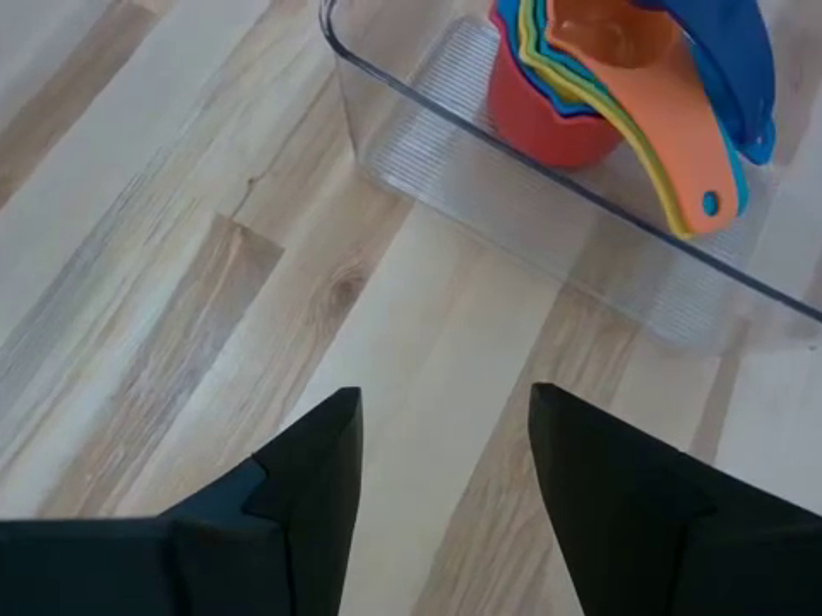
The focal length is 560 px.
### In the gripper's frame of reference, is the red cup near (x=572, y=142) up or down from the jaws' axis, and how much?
up 4.1 cm

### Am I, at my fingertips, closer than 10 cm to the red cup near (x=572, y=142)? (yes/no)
no

